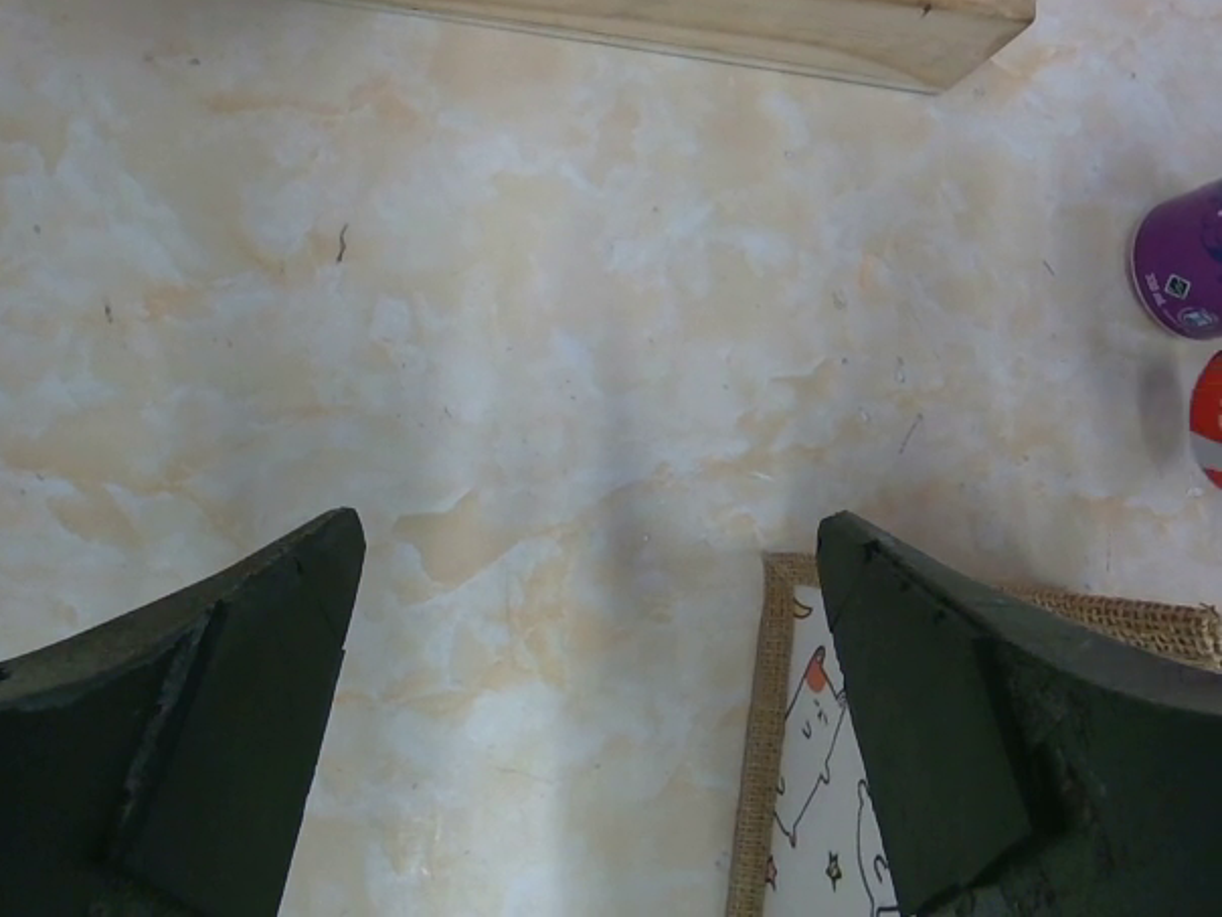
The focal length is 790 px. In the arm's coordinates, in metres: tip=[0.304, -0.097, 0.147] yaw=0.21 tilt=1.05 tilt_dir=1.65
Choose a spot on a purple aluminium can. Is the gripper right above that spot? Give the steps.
Purple aluminium can: pixel (1174, 260)
Going straight down, the gripper lands at: (508, 549)
Offset right in the image ≈ 0.277 m
Offset up in the image ≈ 0.122 m
Image right, in the arm's axes = (cos(yaw), sin(yaw)) = (cos(0.21), sin(0.21)) = (0.978, 0.208)
Image up, in the arm's axes = (-sin(yaw), cos(yaw)) = (-0.208, 0.978)
Move = offset right · image right + offset up · image up = 0.277 · (0.978, 0.208) + 0.122 · (-0.208, 0.978) = (0.246, 0.177) m
New position = tip + move = (0.304, -0.097) + (0.246, 0.177) = (0.550, 0.080) m
Length of the move = √(0.246² + 0.177²) = 0.303 m
Lined up (within 0.02 m)? 0.303 ≥ 0.02, so no
